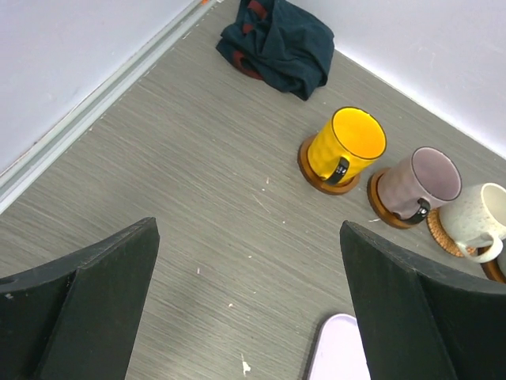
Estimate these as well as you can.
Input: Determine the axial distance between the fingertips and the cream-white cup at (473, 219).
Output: About 17.5 cm.
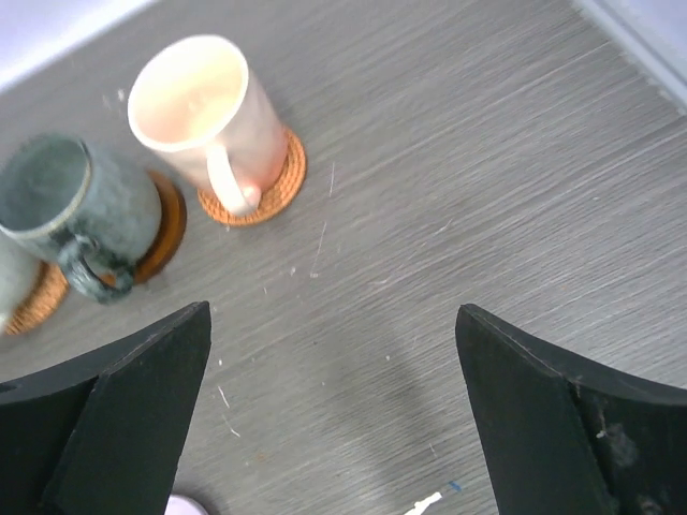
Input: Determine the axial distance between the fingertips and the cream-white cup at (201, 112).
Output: About 20.2 cm.
